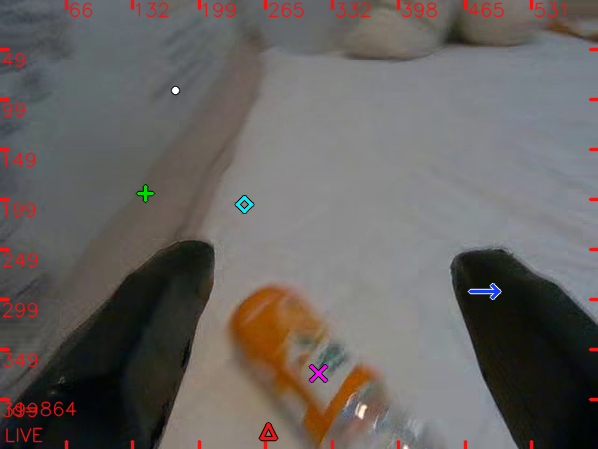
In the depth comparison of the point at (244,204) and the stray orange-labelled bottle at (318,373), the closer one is the stray orange-labelled bottle at (318,373).
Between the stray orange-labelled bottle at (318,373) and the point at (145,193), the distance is 281 mm.
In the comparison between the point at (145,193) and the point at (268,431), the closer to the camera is the point at (268,431).
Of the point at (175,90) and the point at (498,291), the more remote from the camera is the point at (175,90).
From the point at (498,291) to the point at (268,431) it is 212 mm.
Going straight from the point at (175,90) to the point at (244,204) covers 198 mm.
